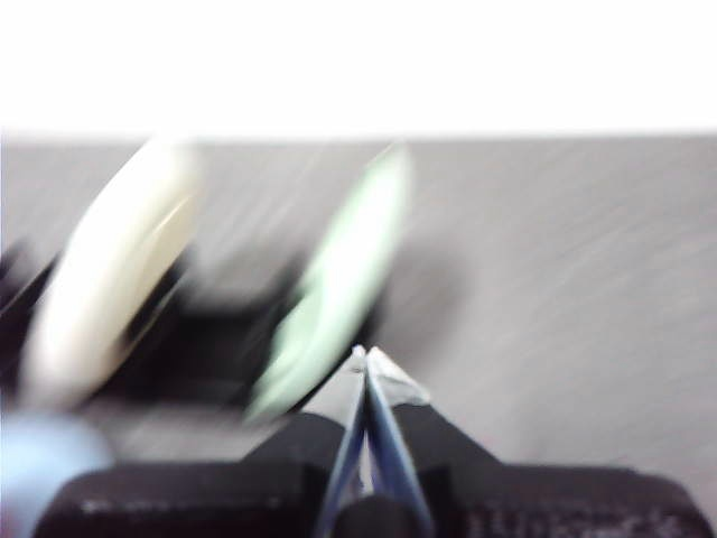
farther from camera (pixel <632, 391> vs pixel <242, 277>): pixel <242, 277>
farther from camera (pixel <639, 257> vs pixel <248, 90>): pixel <248, 90>
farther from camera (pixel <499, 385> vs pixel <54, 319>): pixel <499, 385>
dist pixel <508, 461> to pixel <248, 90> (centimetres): 66.6
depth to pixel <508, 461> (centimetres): 35.5
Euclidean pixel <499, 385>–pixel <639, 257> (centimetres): 22.6
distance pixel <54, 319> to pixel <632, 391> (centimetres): 40.5
